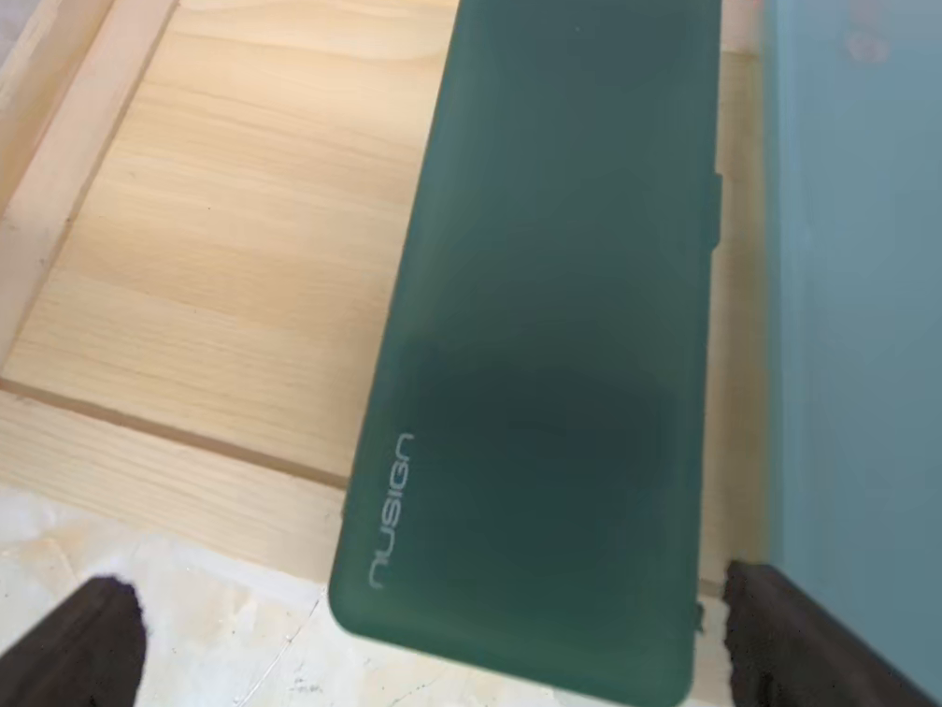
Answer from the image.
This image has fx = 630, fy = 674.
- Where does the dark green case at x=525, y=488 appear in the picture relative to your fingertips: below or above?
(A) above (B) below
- A
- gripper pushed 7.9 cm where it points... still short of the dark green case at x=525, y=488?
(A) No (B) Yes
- A
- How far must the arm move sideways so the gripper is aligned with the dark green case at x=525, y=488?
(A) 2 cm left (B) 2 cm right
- B
